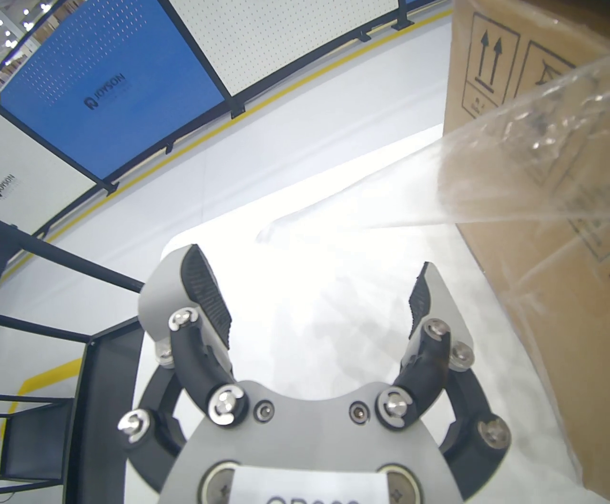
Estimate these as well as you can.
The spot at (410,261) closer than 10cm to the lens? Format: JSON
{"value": false}
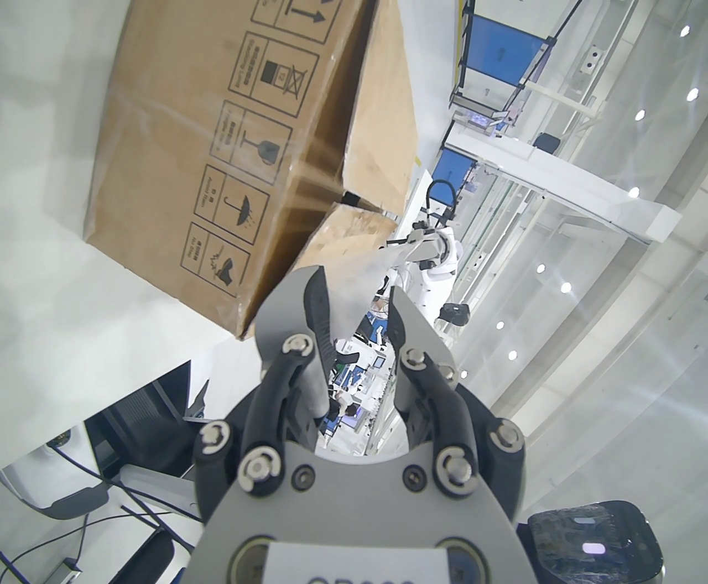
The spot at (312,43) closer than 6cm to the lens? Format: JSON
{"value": false}
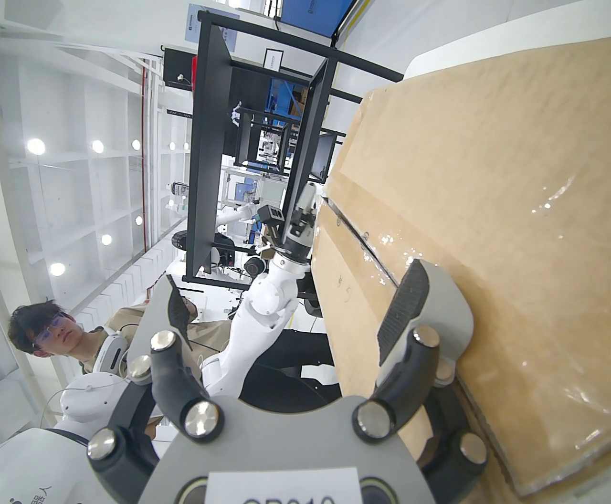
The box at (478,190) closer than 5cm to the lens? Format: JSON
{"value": false}
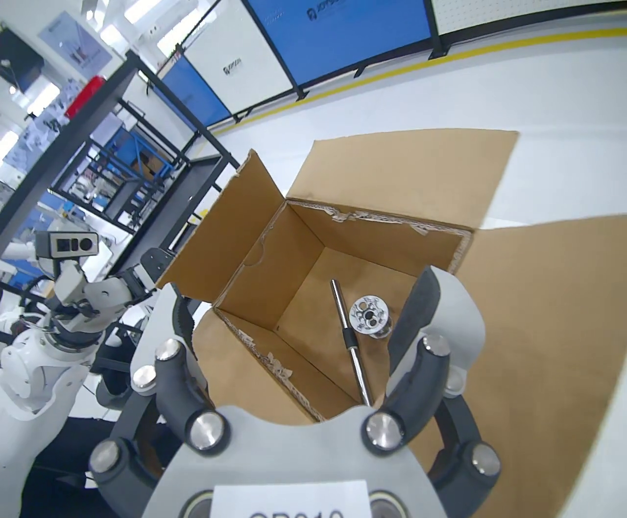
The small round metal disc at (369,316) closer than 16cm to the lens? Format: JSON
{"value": false}
